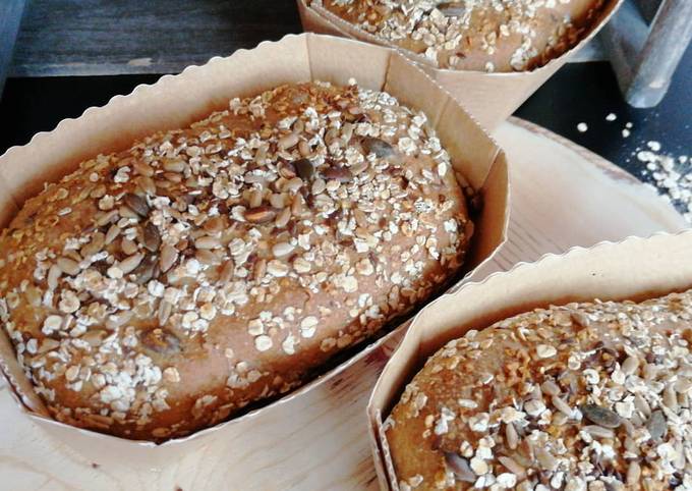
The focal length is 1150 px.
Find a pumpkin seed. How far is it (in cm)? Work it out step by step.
Location: (600, 416)
Edge pixels: (579, 406), (621, 422)
Size in pixels = sqrt((621 - 579)**2 + (422 - 406)**2) = 45 px
Physical size ~ 1.3 cm
Distance = focal length * physical size / size in pixels = 1150 * 1.3 / 45 = 33.2 cm
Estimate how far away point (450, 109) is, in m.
0.405
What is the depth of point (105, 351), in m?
0.349
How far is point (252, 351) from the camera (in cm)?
36.0
